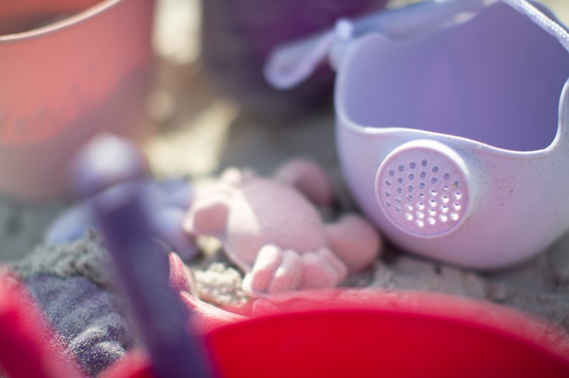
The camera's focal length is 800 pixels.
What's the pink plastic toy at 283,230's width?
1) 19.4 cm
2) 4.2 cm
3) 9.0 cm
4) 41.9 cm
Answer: 3) 9.0 cm
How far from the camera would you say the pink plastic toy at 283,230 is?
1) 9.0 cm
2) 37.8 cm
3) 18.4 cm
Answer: 2) 37.8 cm
